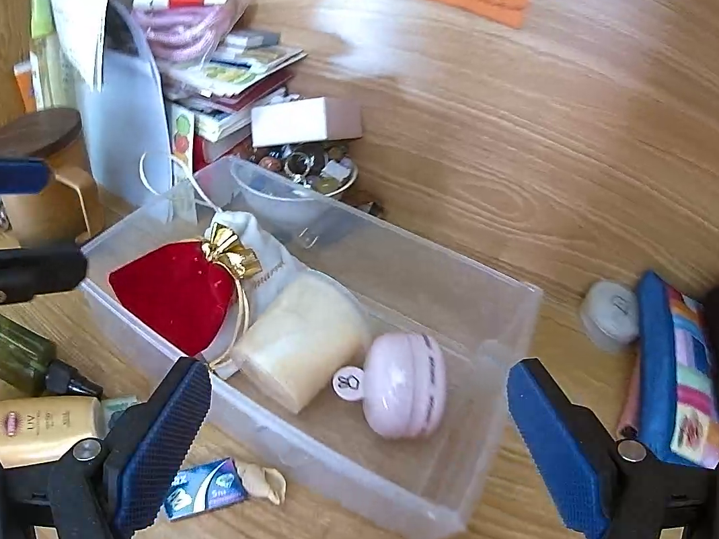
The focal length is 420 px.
1. I'm wondering whether the pink round case is less wide than 4.1 centimeters. Return a boolean.
false
2. Distance from the small blue packet @ [205, 494] to the gold sunscreen tube @ [33, 431]? Roughly is fine.
11 centimeters
3. What is the depth value of the green dropper bottle? Roughly is fine.
19 centimeters
4. How far is the red velvet pouch @ [178, 296] located from the pink round case @ [407, 394]? Roughly is fine.
14 centimeters
5. For this image, determine the depth of the gold sunscreen tube. Roughly is fine.
17 centimeters
